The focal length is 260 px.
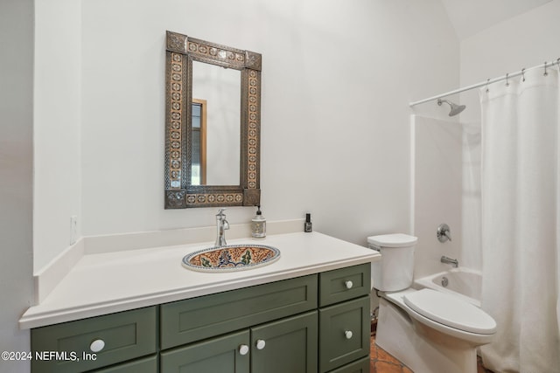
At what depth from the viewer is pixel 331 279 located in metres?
1.20

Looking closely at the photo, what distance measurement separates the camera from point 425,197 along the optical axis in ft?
7.55

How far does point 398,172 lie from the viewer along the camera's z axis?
2217 mm

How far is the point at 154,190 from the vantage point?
4.47 feet

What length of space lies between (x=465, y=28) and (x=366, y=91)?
4.64 ft

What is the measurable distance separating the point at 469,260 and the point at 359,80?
6.37 ft

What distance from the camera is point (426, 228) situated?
7.55 ft

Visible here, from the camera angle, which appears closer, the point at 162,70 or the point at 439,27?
the point at 162,70

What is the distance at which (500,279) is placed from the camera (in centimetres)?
168

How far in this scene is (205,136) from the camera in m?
1.45

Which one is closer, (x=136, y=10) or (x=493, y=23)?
(x=136, y=10)

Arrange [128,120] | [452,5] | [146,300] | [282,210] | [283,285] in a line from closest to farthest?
[146,300]
[283,285]
[128,120]
[282,210]
[452,5]

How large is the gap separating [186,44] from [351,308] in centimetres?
159

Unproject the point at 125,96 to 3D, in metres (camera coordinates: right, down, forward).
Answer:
(-0.76, -0.45, 1.29)

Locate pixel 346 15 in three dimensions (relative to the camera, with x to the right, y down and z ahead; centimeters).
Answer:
(49, -128, 195)

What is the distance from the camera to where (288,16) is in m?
1.71

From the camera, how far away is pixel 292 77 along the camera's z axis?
1734 millimetres

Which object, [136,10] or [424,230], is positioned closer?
[136,10]

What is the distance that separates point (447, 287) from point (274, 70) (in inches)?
92.8

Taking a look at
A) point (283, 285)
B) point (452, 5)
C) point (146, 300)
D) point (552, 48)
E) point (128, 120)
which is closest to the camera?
point (146, 300)

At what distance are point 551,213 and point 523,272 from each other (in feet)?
1.27

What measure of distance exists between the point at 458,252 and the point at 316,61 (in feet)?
7.24

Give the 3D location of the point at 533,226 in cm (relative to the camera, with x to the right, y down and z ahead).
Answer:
(149, 24, 154)
